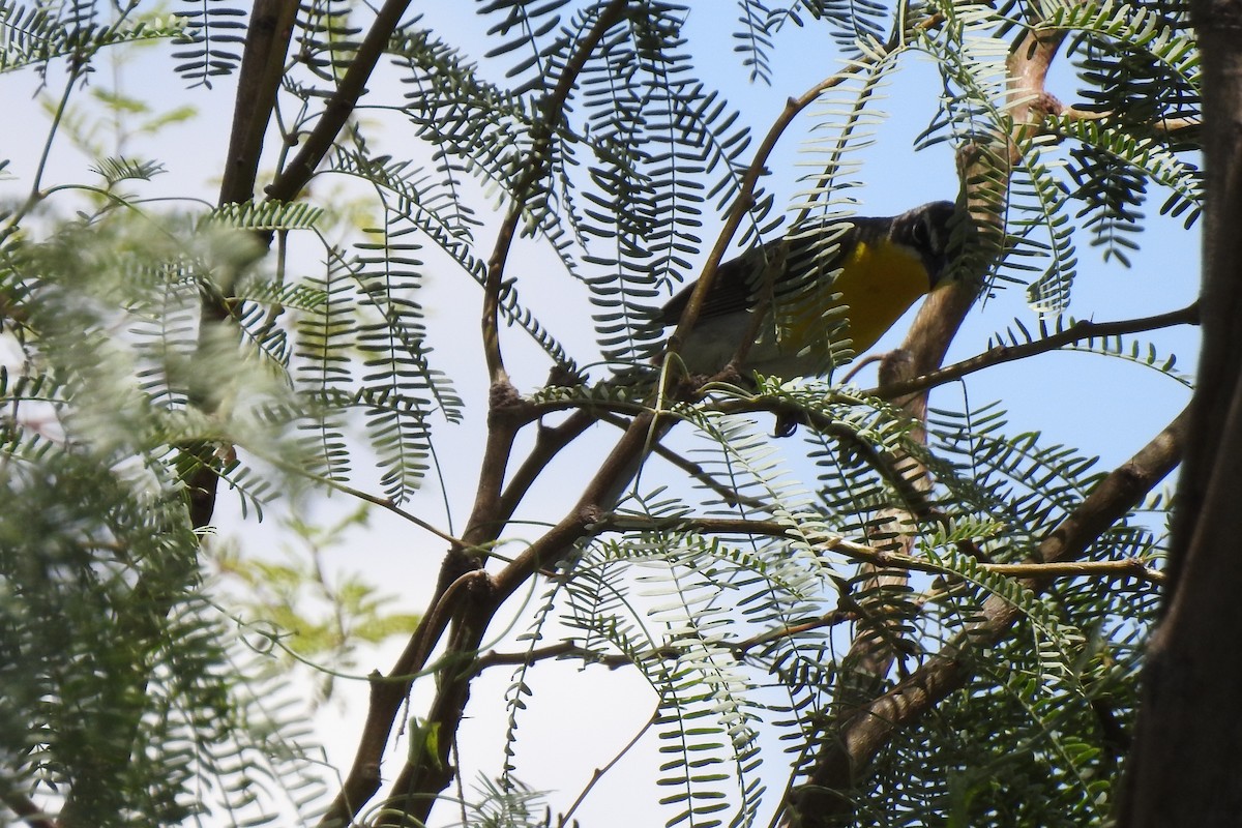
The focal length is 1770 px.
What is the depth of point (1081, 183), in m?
0.751
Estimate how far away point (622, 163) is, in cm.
76.2
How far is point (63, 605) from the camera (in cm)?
58.0
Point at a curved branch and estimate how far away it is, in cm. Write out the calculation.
Location: (981, 633)
Opposite edges: (795, 808), (1186, 424)
Apparent size = sqrt((1186 - 795)^2 + (808 - 424)^2) = 548 px
Actual size: about 22.2 cm
Depth = focal length * actual size / apparent size = 1770 * 22.2 / 548 = 71.7 cm
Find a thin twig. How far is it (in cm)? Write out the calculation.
Location: (1039, 349)
Opposite edges: (868, 391), (1196, 306)
Apparent size = sqrt((1196 - 868)^2 + (391 - 306)^2) = 339 px
Actual size: about 14.0 cm
Depth = focal length * actual size / apparent size = 1770 * 14.0 / 339 = 73.1 cm
